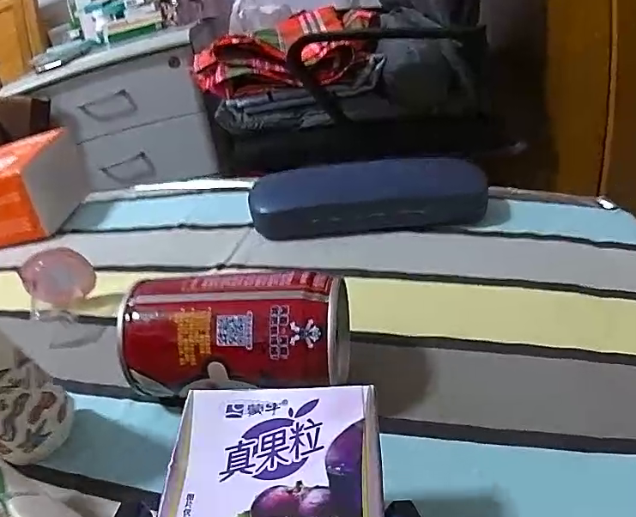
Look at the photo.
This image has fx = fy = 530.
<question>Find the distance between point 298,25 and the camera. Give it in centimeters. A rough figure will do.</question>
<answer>Somewhere near 99 centimeters.</answer>
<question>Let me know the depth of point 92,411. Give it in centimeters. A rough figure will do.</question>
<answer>The depth is 21 centimeters.</answer>
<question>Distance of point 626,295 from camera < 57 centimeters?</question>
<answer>Yes.</answer>
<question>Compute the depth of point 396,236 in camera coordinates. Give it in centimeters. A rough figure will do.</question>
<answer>Roughly 31 centimeters.</answer>
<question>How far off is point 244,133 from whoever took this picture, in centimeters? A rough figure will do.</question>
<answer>Point 244,133 sits about 81 centimeters away.</answer>
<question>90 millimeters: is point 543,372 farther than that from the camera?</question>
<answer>Yes.</answer>
